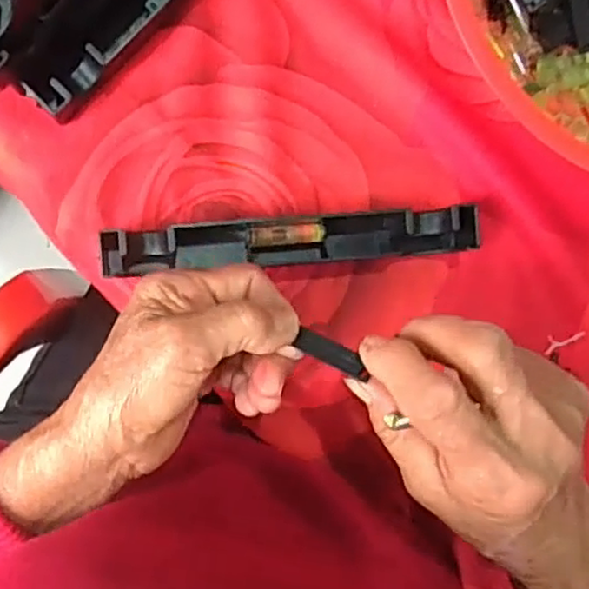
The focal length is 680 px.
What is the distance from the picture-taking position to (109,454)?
0.879 feet

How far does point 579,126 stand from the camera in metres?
0.370

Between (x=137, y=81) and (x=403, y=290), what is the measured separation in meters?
0.184

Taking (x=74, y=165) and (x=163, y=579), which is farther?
(x=74, y=165)

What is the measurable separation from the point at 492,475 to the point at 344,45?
0.247 m

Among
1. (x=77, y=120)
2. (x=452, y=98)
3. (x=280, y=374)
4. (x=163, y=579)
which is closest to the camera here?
(x=163, y=579)

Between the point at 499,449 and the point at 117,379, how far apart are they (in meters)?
0.142

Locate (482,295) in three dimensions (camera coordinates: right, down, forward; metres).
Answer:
(0.105, 0.001, 0.402)

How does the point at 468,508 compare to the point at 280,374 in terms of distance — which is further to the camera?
the point at 280,374

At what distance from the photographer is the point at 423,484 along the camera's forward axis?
27.6cm

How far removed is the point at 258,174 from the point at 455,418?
7.39 inches

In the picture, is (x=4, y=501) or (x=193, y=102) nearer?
(x=4, y=501)

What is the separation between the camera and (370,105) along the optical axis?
0.387 metres

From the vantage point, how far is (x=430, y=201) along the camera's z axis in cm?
39.4

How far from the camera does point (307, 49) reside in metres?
0.382

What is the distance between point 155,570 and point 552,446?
0.146 meters

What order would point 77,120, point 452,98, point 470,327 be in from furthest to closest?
point 452,98 → point 77,120 → point 470,327

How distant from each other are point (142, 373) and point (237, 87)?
0.595 ft

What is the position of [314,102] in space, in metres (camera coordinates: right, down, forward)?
(0.010, -0.104, 0.382)

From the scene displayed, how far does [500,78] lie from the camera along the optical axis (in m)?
0.328

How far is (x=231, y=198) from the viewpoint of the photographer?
0.374 metres

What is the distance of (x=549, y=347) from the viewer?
411 mm

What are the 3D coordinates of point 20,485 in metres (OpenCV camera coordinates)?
(-0.111, 0.078, 0.265)
